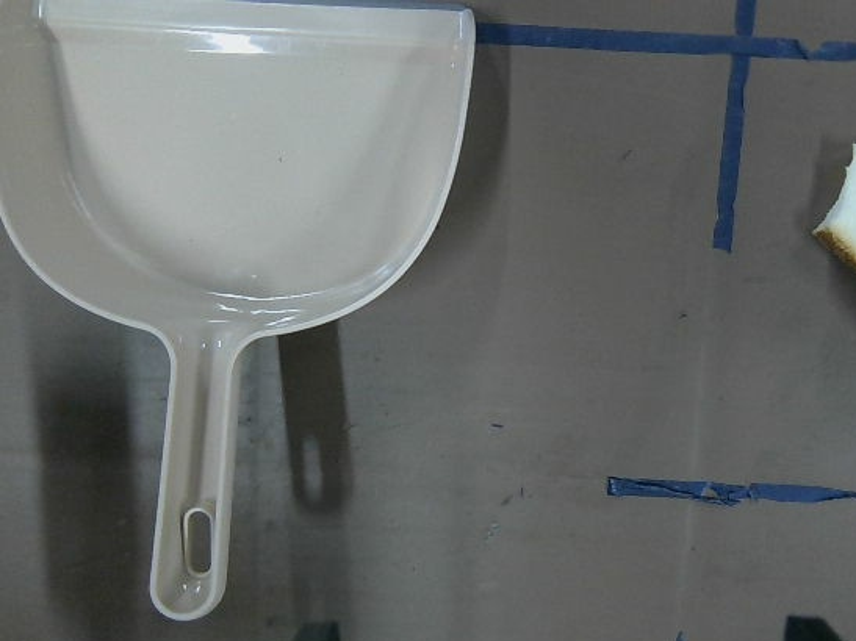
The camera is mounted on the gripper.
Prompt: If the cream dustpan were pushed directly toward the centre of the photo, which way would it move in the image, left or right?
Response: right

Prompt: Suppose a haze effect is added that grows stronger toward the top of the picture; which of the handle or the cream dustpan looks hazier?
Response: the cream dustpan

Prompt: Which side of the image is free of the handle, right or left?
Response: right

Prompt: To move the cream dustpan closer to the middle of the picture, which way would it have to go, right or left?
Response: right

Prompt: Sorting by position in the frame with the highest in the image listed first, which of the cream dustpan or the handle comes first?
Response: the cream dustpan

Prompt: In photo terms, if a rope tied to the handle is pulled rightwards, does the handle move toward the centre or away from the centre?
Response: toward the centre

